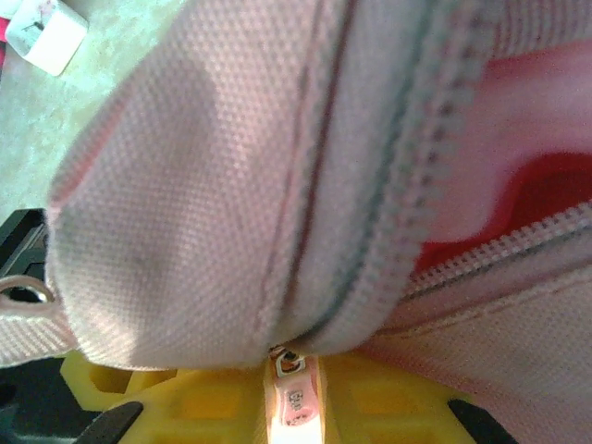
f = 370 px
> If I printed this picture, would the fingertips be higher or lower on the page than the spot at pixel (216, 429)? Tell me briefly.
The fingertips are higher in the picture.
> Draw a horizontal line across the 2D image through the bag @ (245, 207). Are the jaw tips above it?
No.
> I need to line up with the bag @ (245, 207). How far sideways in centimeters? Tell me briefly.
Looks like 0.7 centimetres to the left.
